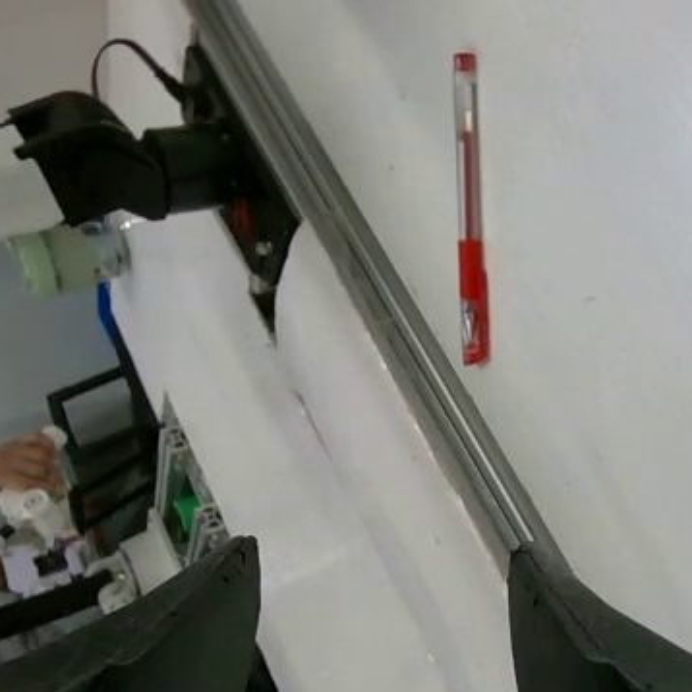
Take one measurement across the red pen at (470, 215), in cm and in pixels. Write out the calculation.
Actual size: about 14.7 cm
Edge pixels: (465, 52), (476, 363)
Size in the image = sqrt((476 - 465)^2 + (363 - 52)^2) = 311 px
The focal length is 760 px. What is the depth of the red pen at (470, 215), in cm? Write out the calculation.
Depth = focal length * actual size / size in the image = 760 * 14.7 / 311 = 35.9 cm
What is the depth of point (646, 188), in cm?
28.7
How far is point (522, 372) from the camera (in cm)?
37.9
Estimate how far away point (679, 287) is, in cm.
28.7
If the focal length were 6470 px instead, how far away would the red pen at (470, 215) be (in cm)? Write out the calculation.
Depth = focal length * actual size / size in the image = 6470 * 14.7 / 311 = 305.8 cm
